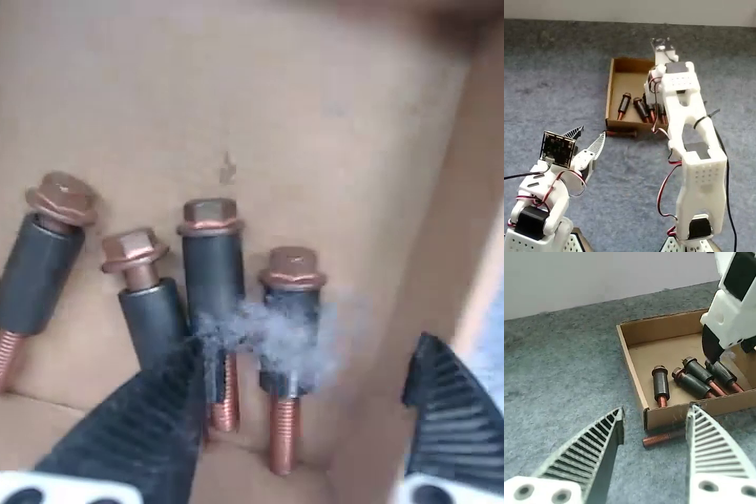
| the point at 503,401 distance from lens | 158 mm |
| measured depth of the point at 411,209 | 148 mm |
| the point at 118,105 camera range | 145 mm |
| viewer distance to the point at 72,149 | 149 mm |
| camera depth of the point at 5,24 | 142 mm |
| the point at 344,255 distance from viewpoint | 152 mm |
